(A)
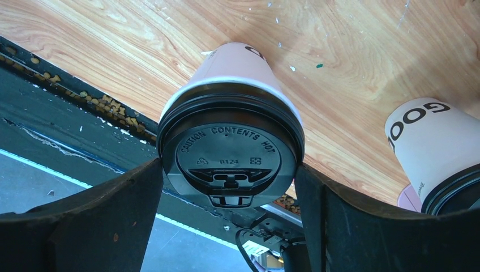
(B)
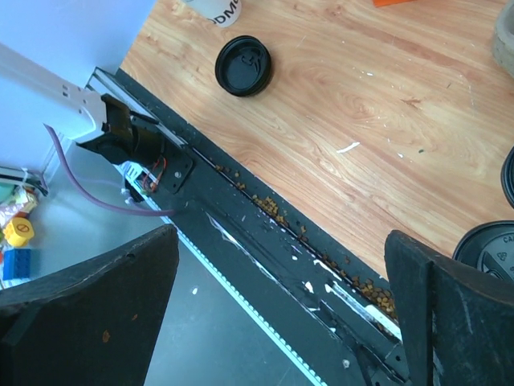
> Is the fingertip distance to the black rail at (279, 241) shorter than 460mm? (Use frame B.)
yes
